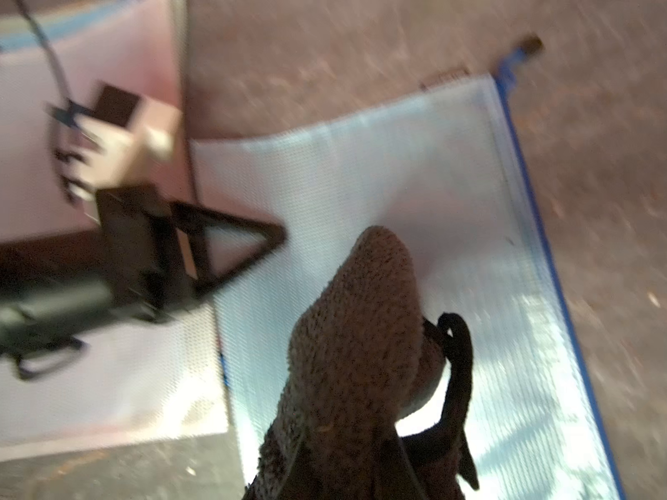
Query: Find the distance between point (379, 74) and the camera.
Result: 221 mm
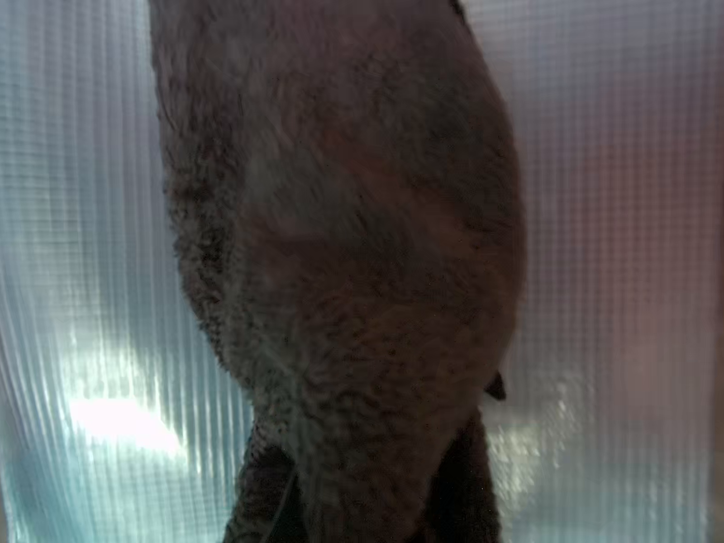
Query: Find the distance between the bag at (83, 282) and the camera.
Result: 96 mm
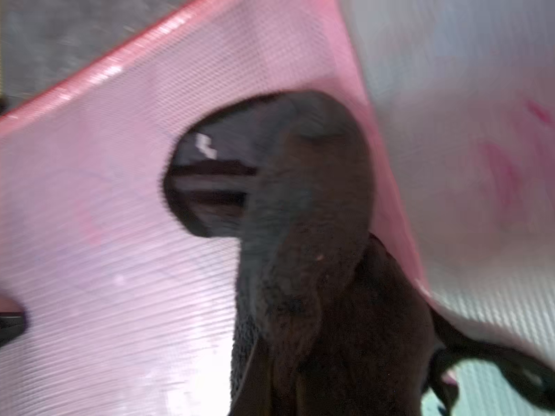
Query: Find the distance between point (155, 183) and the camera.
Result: 159 mm
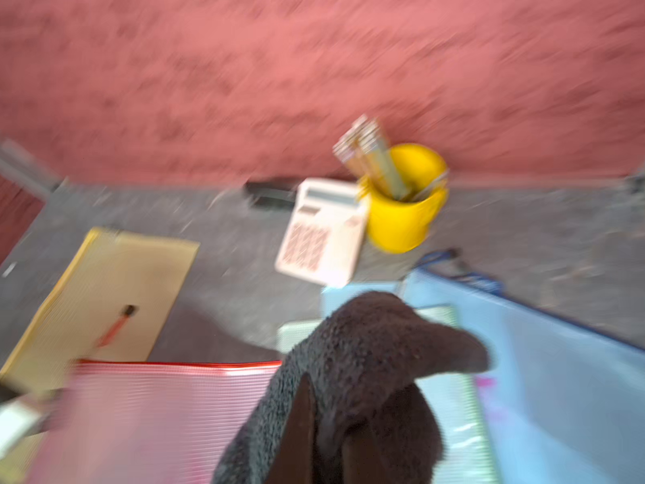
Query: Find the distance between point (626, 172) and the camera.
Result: 402 mm
